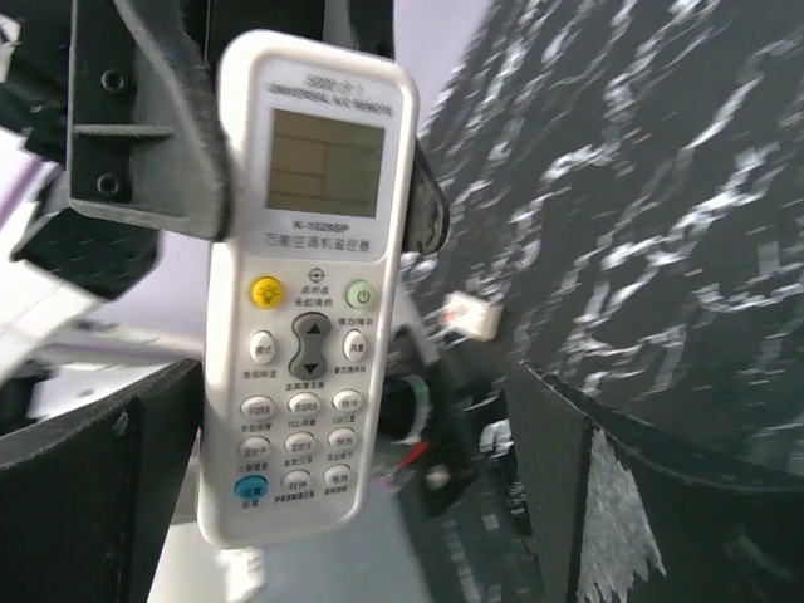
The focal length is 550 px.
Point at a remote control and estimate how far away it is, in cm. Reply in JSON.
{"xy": [315, 99], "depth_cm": 12.3}
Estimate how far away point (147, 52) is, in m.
0.13
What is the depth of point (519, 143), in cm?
49.9
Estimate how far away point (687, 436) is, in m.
0.31
